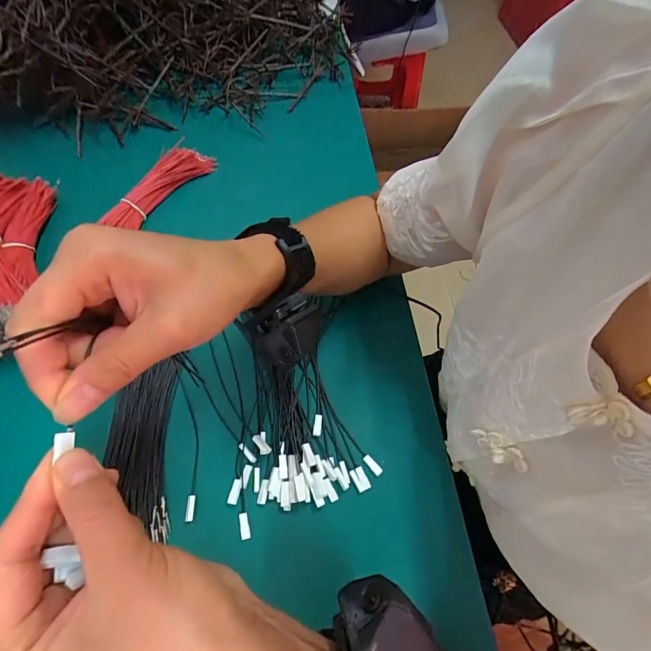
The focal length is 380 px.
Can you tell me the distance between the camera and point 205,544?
304mm

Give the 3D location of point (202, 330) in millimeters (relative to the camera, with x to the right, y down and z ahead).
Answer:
(-61, 2, 186)

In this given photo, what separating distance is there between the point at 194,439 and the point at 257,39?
647 mm

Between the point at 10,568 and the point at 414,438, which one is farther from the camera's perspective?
the point at 414,438

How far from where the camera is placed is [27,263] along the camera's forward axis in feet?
1.32

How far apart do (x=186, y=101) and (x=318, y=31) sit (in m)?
0.32

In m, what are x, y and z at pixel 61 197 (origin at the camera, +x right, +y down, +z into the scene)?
(-0.411, -0.199, 0.590)

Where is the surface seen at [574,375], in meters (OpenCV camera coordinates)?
(0.134, 0.027, 0.204)

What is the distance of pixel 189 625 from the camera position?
14.3 cm

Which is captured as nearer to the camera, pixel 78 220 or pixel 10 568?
pixel 10 568

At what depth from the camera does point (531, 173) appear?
224mm

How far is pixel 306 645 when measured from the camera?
0.18 m

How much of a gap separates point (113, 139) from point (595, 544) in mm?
683

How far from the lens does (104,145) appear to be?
21.47 inches

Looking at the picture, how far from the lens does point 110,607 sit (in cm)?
13.8

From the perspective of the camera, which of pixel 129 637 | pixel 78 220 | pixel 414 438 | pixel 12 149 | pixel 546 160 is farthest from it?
pixel 78 220

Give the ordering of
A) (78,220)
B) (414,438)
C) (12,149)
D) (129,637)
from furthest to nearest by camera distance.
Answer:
(78,220) → (12,149) → (414,438) → (129,637)

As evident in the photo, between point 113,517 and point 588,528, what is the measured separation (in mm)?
250

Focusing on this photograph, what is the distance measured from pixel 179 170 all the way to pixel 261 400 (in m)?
0.34

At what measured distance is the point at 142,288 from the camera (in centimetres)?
17.2

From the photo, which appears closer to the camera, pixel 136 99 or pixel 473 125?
pixel 473 125

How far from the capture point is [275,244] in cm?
24.0

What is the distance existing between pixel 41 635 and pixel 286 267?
20.2 centimetres
